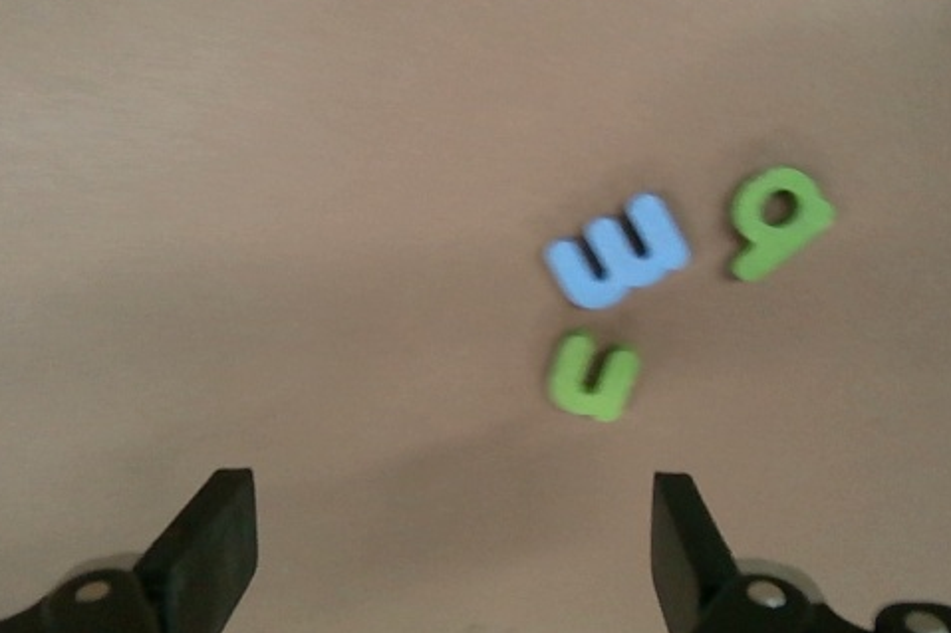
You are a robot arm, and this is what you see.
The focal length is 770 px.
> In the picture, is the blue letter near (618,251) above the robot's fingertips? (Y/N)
Y
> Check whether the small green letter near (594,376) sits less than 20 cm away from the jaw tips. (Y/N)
Y
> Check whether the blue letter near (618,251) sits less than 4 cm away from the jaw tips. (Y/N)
N
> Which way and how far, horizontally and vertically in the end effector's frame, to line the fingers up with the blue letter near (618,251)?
right: 4.4 cm; up: 5.1 cm
